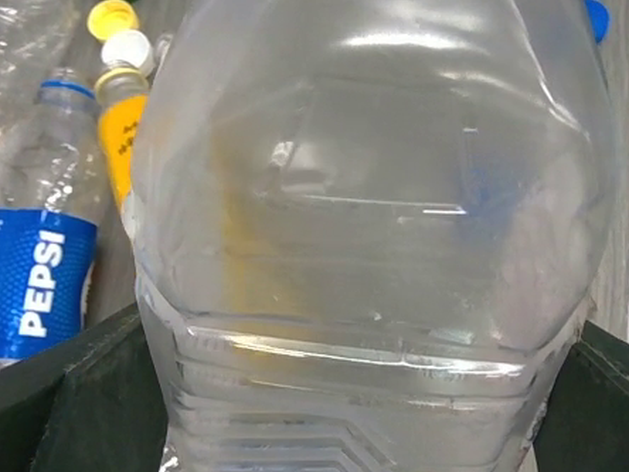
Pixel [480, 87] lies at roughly 89 mm from the camera.
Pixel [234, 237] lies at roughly 95 mm from the camera.
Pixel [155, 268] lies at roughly 104 mm from the camera.
